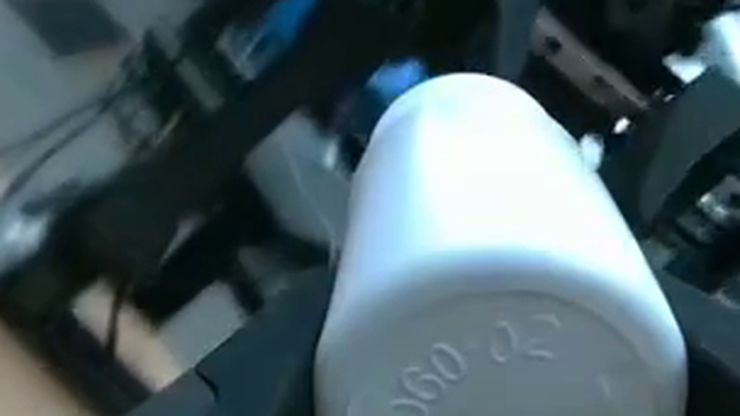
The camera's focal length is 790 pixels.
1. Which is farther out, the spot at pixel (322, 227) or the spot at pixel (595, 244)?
the spot at pixel (322, 227)
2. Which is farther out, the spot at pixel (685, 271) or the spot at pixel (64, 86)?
the spot at pixel (64, 86)
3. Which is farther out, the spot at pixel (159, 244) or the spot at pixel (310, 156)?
the spot at pixel (310, 156)
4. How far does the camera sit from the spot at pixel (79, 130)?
347 cm
